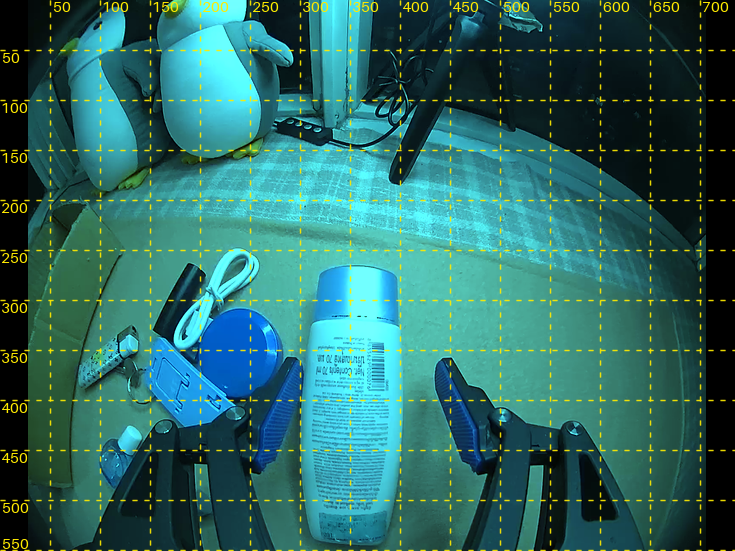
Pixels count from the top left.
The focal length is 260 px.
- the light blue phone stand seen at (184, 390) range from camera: 11 cm
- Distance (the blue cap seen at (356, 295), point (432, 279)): 6 cm
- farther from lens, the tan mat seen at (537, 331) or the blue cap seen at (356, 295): the tan mat
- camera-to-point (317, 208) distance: 19 cm
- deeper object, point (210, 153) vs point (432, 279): point (210, 153)
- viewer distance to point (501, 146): 26 cm
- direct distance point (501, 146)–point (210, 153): 32 cm
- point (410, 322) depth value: 15 cm
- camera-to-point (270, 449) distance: 7 cm
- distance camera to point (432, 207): 20 cm
